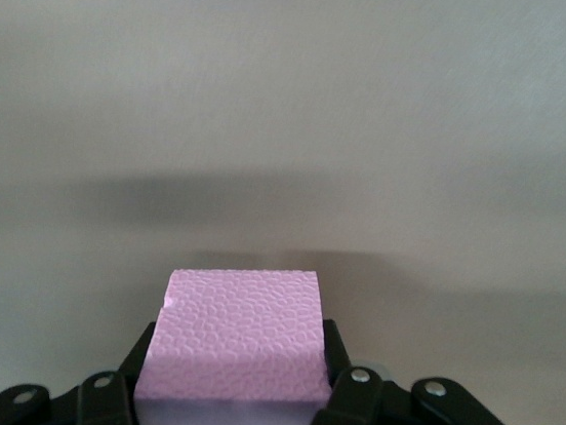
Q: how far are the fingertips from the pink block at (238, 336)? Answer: 0.040 m.
